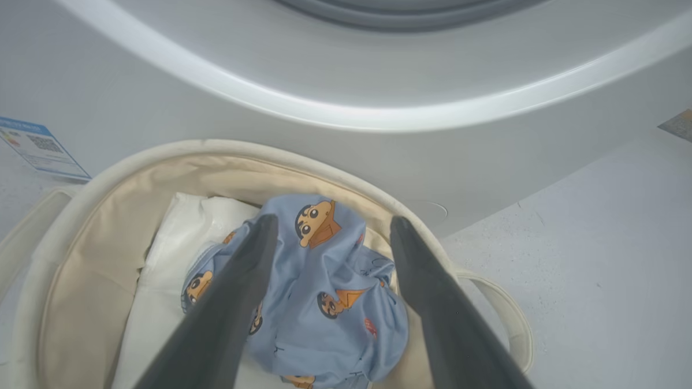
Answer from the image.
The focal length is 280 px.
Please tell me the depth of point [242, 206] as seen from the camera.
29.3 cm
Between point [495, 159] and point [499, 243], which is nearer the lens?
Point [495, 159]
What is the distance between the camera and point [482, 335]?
6.1 cm
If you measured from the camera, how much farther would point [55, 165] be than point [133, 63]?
13.7 cm
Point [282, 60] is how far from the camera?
21.6 cm
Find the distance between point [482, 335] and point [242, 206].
26.8 cm
